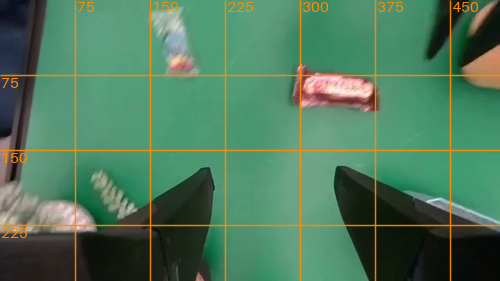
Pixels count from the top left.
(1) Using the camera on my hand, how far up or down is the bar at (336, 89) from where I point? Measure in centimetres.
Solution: 1.1 cm up
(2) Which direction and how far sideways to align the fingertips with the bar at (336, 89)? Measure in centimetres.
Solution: 8.5 cm right
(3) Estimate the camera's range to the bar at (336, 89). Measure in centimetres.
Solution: 27.8 cm
